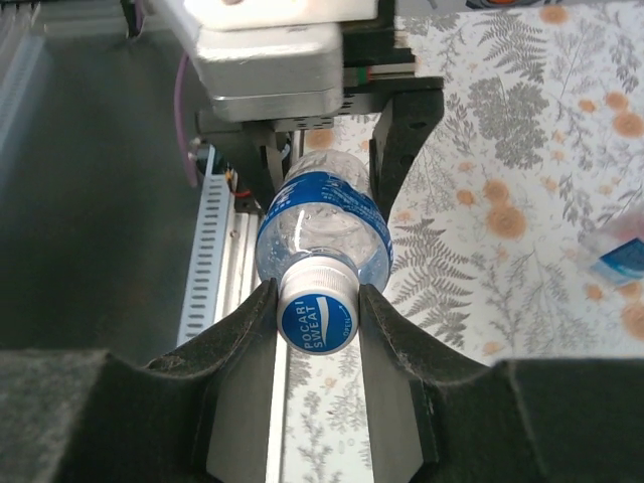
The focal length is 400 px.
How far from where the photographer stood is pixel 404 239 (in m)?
0.481

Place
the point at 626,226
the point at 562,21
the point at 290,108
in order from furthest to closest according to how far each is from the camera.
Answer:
the point at 562,21
the point at 626,226
the point at 290,108

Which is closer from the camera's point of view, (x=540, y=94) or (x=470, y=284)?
(x=470, y=284)

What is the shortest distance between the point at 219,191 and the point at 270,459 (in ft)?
1.082

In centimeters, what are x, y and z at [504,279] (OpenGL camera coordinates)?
(20.7, -4.5, -45.1)

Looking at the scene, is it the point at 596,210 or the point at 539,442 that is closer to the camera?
the point at 539,442

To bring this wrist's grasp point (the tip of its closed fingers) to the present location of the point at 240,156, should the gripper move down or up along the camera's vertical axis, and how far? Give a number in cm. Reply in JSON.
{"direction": "up", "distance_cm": 6.0}

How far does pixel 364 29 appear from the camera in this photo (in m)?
0.110

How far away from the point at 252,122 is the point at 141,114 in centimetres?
50.4

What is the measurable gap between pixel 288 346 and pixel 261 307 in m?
0.348

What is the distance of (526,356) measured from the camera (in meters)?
0.416

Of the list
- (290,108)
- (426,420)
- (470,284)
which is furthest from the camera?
(470,284)

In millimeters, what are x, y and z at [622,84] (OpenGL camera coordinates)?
(409, 214, -537)

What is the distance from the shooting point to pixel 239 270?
48.7 cm

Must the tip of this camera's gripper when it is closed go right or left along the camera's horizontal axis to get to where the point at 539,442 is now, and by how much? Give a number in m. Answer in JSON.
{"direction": "right", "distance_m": 0.019}

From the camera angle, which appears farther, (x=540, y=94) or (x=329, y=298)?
(x=540, y=94)

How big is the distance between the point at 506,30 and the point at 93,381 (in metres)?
0.716

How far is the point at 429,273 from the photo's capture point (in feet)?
1.516

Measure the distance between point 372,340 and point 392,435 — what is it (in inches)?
1.23

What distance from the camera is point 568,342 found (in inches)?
16.44

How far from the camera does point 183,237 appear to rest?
0.513m

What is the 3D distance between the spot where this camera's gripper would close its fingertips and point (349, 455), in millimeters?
319

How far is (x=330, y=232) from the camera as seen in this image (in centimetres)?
16.5

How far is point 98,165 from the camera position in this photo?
574mm

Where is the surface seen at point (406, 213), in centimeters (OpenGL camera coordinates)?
(10.2, 3.3, -49.5)

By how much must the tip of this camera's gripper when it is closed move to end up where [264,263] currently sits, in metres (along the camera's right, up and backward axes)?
(-0.025, 0.009, -0.025)

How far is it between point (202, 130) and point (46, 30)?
76.9cm
